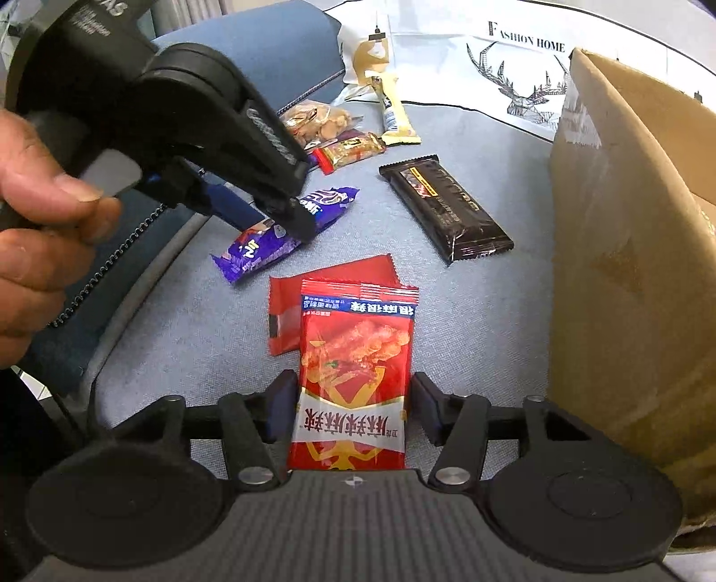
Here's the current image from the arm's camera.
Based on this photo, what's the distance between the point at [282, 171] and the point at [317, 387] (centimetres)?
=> My estimate is 8.6 centimetres.
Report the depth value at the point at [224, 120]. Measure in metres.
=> About 0.093 metres from the camera.
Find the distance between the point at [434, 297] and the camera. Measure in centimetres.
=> The point at [434, 297] sits about 20.0 centimetres away.
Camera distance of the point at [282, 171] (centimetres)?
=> Its depth is about 12.7 centimetres.
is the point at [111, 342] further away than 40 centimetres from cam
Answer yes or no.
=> no
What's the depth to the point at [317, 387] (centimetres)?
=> Maybe 12.3 centimetres.
